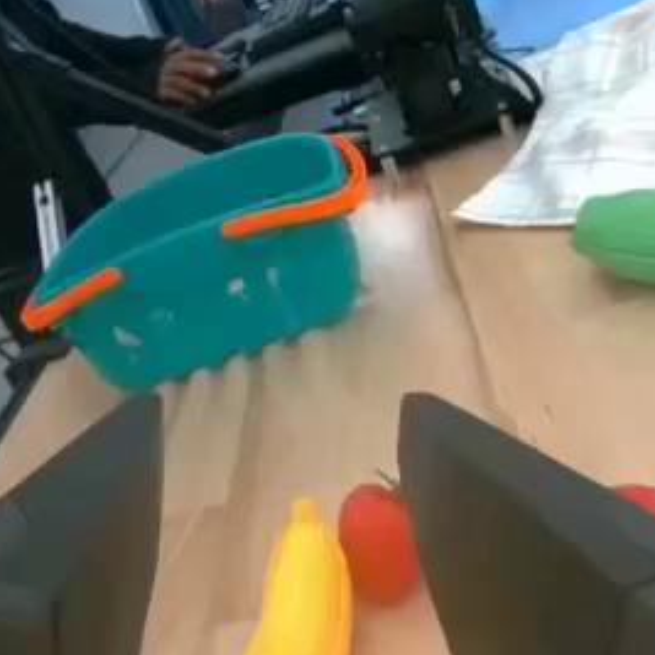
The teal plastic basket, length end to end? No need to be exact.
Roughly 20 centimetres.
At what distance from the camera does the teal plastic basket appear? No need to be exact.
Roughly 47 centimetres.
